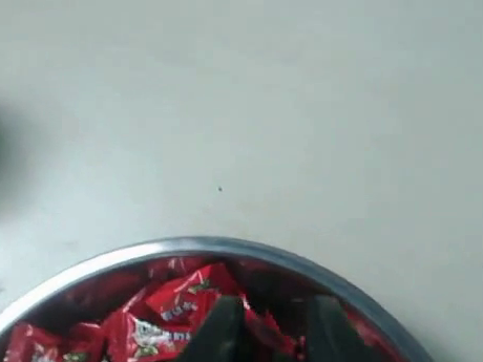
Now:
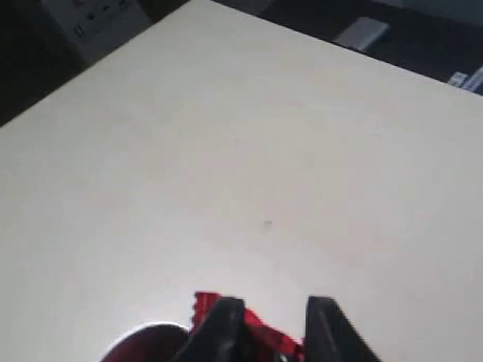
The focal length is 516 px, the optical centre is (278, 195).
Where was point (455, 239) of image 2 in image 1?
out of view
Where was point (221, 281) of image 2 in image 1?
out of view
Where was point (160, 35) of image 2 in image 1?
out of view
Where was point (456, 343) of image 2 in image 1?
[136, 14]
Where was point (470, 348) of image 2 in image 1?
[148, 15]
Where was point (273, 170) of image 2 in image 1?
out of view
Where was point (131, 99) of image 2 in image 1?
out of view
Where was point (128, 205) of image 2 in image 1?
out of view
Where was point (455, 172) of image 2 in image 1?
out of view
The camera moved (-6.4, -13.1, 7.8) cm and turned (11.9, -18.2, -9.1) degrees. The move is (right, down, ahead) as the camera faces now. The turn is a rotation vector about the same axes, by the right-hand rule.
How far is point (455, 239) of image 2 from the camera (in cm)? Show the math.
In image 1: out of view, so can't triangulate
Depth ≈ 33.5 cm
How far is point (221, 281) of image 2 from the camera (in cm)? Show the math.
In image 1: out of view, so can't triangulate
Depth ≈ 37.0 cm
